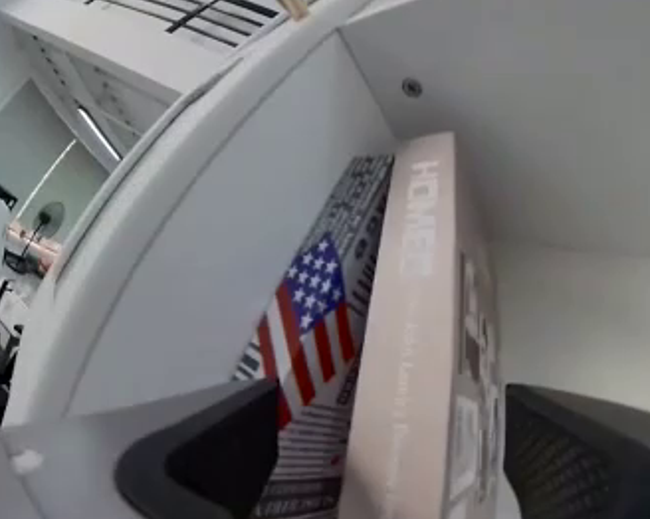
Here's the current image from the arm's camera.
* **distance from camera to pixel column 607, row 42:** 9 centimeters
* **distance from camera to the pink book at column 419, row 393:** 10 centimeters
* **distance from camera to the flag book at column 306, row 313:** 15 centimeters
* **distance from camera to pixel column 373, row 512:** 9 centimeters
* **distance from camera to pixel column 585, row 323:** 19 centimeters
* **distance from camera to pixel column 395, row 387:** 11 centimeters
